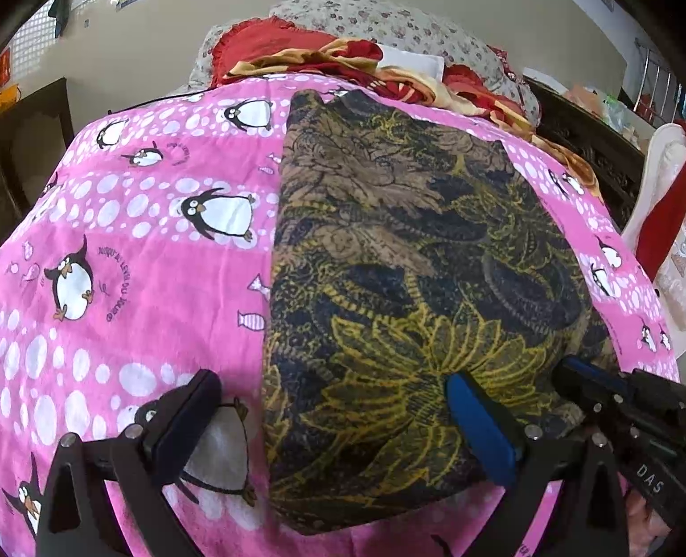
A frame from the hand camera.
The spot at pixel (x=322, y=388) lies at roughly 0.082 metres from the camera.
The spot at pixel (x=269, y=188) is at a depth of 0.186 metres.
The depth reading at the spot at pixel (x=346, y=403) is 0.080 metres.
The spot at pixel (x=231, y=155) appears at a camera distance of 0.203 metres.
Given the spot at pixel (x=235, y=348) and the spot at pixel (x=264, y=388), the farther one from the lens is the spot at pixel (x=235, y=348).
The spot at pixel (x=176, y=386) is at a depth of 0.091 metres.
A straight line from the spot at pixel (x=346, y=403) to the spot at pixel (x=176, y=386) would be 0.070 metres long.
